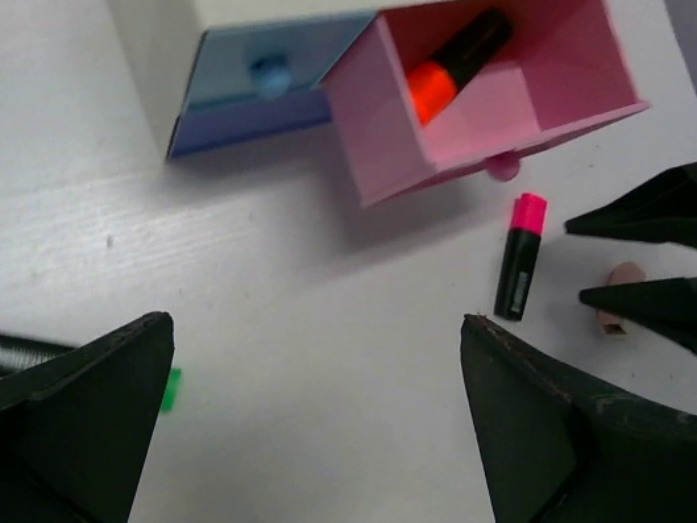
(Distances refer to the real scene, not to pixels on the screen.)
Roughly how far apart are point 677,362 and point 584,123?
0.353 meters

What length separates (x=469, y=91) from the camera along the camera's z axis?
1.070 feet

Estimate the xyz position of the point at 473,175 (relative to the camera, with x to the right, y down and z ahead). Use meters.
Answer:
(0.102, -0.070, 0.428)

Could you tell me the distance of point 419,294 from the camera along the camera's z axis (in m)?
0.392

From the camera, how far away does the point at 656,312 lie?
0.338m

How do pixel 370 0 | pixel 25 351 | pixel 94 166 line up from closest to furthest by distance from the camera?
pixel 370 0, pixel 25 351, pixel 94 166

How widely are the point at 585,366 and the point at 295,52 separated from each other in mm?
369

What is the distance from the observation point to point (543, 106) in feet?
1.111

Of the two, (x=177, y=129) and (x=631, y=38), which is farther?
(x=631, y=38)

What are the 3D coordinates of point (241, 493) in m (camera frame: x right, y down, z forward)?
(-0.067, 0.146, 0.321)

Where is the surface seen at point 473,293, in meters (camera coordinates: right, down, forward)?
(0.099, 0.025, 0.413)

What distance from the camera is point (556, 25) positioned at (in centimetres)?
31.3

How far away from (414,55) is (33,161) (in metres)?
0.232

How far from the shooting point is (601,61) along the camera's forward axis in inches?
11.69

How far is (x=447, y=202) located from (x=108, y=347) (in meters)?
0.336

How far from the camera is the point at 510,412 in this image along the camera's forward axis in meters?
0.106

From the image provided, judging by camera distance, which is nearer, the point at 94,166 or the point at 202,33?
the point at 202,33

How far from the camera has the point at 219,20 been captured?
7.25 inches

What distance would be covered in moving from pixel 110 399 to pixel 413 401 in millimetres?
297

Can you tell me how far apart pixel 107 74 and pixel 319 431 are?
26.8 centimetres

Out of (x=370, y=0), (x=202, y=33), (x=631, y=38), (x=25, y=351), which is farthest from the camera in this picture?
(x=631, y=38)

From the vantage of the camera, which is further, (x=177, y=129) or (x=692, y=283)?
(x=692, y=283)

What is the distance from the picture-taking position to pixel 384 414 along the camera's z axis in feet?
1.206
